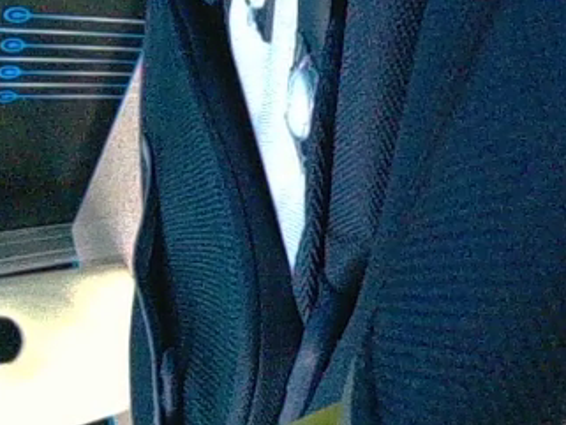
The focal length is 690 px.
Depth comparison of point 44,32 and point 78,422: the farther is point 78,422.
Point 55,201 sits 832 mm from the camera.
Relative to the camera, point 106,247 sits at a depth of 730 mm.
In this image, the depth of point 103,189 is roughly 715 mm.
